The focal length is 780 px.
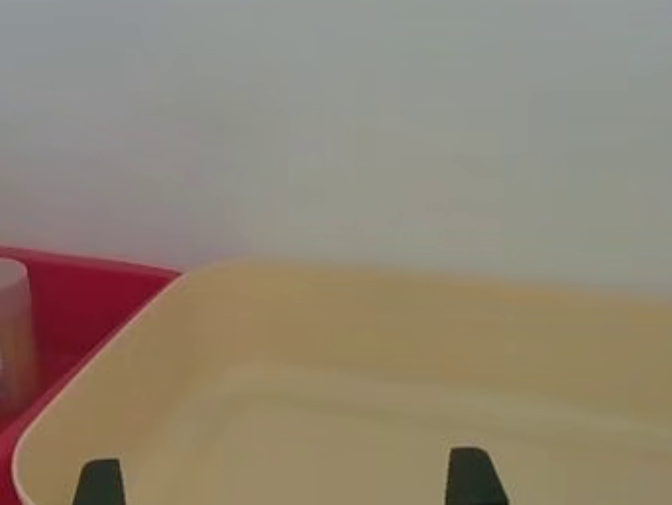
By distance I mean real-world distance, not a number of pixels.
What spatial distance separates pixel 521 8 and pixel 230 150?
0.172 meters

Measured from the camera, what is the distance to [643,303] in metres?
0.433

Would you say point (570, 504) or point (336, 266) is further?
point (336, 266)

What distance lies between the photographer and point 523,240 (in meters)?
0.444

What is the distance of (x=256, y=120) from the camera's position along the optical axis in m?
0.444

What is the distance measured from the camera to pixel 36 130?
46.7 centimetres

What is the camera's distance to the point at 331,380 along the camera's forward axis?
0.468 metres

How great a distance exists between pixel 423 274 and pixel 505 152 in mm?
80

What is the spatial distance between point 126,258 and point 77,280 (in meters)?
0.037

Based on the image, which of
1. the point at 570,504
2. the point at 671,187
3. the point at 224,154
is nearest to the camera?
the point at 570,504

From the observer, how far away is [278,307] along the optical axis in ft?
1.520

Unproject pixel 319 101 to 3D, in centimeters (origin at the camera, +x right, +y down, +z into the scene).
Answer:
(-1.0, -8.3, 43.4)

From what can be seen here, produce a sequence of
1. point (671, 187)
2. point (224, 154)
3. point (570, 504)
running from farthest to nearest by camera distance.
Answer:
point (224, 154) > point (671, 187) > point (570, 504)

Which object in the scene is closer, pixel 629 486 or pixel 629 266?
pixel 629 486

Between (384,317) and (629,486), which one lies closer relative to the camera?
(629,486)

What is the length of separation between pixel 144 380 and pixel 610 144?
26.8cm

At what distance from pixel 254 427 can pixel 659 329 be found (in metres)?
0.227

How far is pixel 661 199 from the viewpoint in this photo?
1.388 feet

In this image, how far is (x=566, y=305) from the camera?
1.439 feet

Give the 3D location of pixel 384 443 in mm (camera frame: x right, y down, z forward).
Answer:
(26, 105, 424)

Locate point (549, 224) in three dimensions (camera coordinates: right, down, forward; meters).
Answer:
(0.115, -0.014, 0.438)

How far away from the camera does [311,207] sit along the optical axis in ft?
1.500

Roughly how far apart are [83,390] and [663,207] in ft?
1.011
